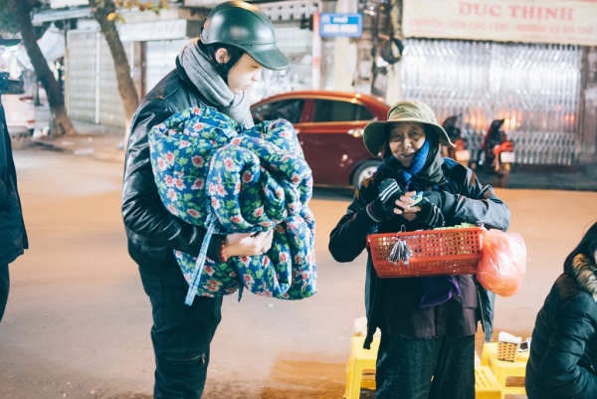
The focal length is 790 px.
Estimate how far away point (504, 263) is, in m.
3.252
